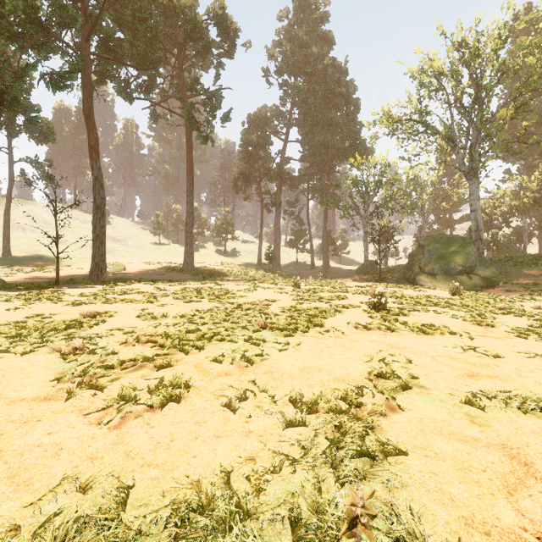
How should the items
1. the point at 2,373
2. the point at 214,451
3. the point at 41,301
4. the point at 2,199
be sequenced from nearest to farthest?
1. the point at 214,451
2. the point at 2,373
3. the point at 41,301
4. the point at 2,199

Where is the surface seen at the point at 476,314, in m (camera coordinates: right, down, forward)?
(6.67, 1.42, 8.80)

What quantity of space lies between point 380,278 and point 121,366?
2690 centimetres

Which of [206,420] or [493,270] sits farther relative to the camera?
[493,270]

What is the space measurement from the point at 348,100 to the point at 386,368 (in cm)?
4158

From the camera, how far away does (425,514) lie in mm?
1700

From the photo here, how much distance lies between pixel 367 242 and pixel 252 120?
2588cm

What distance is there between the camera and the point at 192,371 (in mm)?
3854

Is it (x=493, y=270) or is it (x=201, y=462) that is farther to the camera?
(x=493, y=270)

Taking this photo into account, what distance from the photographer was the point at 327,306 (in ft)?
29.2

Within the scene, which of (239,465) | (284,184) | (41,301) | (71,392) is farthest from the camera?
(284,184)

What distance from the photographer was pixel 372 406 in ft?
9.61

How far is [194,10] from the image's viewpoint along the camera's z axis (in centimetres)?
2222

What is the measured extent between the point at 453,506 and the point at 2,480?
10.2 ft

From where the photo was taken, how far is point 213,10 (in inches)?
889

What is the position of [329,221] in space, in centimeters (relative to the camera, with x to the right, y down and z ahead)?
(1683, -1437, 7862)

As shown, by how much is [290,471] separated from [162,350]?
331 cm

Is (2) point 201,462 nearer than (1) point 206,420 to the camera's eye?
Yes

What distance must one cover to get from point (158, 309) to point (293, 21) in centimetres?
5053

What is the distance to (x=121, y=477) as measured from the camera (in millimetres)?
1971

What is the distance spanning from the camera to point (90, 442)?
2.35 metres

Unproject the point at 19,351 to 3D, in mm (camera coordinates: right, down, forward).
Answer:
(-4018, 1280, 4336)

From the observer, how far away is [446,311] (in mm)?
9406
